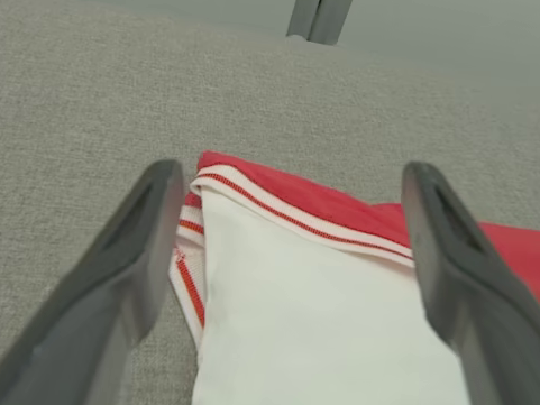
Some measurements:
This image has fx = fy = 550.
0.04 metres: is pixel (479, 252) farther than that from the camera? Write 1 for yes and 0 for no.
1
